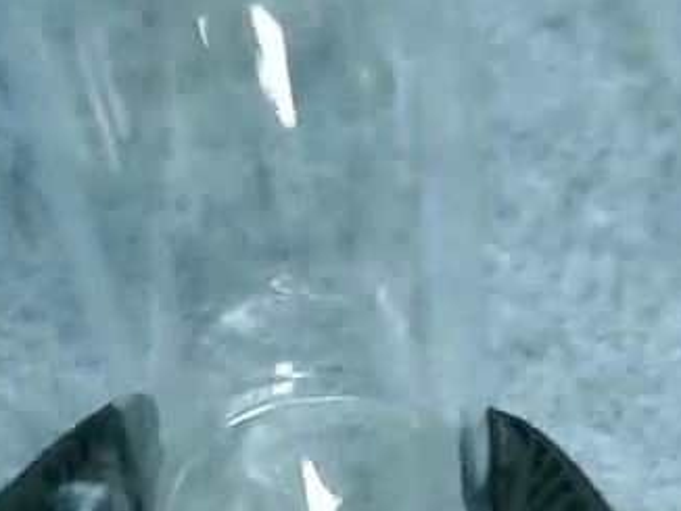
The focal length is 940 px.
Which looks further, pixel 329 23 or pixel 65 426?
pixel 65 426

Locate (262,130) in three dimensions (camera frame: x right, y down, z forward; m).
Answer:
(-0.010, -0.015, 0.116)

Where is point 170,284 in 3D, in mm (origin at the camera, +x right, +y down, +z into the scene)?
(-23, 4, 125)

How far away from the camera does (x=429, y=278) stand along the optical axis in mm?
124

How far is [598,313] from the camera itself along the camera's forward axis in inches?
4.94

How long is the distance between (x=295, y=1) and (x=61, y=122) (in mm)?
33

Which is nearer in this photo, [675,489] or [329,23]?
[329,23]

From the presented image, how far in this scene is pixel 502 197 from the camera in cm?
11.9

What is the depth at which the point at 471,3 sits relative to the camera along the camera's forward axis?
0.109 m

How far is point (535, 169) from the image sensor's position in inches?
4.61

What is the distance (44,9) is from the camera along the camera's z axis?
0.110 m

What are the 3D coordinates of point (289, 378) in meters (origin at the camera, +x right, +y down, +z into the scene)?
(-0.007, 0.017, 0.126)

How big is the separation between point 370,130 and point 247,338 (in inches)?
1.31

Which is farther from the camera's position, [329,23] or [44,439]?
[44,439]

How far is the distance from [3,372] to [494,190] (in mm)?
72

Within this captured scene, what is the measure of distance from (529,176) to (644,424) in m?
0.041

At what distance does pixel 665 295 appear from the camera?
0.408ft

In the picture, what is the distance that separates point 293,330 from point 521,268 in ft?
0.102

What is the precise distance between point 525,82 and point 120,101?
1.92 inches

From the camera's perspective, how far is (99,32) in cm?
11.1

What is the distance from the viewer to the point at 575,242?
0.398 ft
